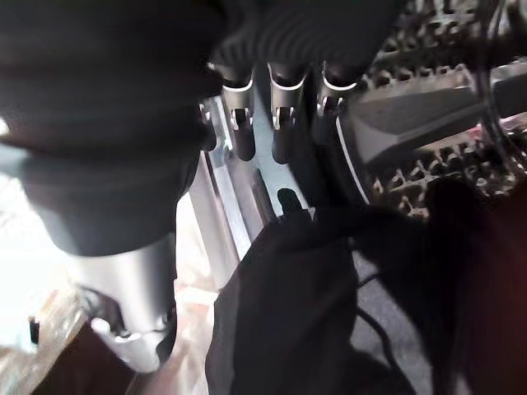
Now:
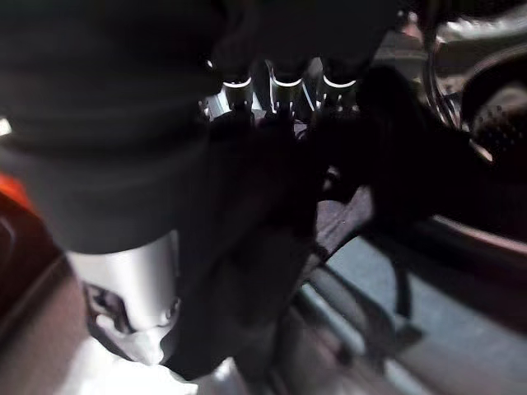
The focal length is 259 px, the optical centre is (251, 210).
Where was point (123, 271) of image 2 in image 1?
on the gripper
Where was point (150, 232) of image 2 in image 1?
on the gripper
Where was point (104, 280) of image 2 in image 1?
on the gripper
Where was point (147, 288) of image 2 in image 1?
on the gripper
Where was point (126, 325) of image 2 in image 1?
on the gripper
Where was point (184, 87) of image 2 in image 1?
on the gripper
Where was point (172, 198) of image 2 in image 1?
on the gripper
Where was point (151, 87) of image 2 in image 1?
on the gripper
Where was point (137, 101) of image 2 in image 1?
on the gripper
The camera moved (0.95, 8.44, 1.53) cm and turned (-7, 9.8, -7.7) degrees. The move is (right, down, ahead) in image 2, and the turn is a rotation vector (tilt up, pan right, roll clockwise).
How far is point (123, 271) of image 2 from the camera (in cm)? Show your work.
In image 1: it moves with the camera, so can't triangulate
Estimated depth ≈ 6.6 cm
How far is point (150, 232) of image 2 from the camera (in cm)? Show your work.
In image 1: it moves with the camera, so can't triangulate
Estimated depth ≈ 6.5 cm
